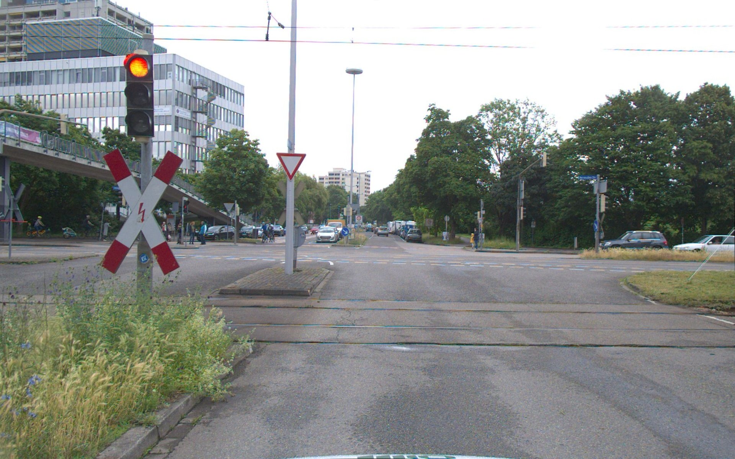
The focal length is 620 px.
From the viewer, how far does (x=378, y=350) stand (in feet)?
25.0

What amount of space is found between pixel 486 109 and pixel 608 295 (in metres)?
55.5

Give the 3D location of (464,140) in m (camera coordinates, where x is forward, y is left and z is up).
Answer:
(69.55, -10.24, 9.20)

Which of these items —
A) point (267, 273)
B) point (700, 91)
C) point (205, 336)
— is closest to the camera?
point (205, 336)

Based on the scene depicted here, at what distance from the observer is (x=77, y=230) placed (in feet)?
201

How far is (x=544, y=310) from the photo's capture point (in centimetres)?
1194

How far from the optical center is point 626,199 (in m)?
54.5

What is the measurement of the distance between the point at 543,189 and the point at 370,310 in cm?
5238

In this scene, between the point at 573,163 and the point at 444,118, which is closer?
the point at 573,163

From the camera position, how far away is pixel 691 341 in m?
8.85

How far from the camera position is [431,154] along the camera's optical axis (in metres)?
66.3

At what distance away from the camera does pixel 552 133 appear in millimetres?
64931

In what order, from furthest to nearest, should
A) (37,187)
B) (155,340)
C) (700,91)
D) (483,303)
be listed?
(700,91), (37,187), (483,303), (155,340)

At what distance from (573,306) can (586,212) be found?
44825 millimetres

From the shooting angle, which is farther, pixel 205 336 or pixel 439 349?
pixel 439 349

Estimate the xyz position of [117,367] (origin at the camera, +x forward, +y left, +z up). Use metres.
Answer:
(4.67, 1.94, -1.02)

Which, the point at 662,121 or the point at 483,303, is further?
the point at 662,121

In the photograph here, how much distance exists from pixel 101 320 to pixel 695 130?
56.4 metres

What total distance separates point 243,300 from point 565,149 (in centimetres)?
5030

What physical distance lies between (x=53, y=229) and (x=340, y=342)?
5991 cm

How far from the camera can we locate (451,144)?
6603 centimetres

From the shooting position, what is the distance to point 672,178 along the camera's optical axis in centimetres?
5086

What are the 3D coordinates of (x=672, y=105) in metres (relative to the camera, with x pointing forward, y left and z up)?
(53.07, -25.63, 9.87)
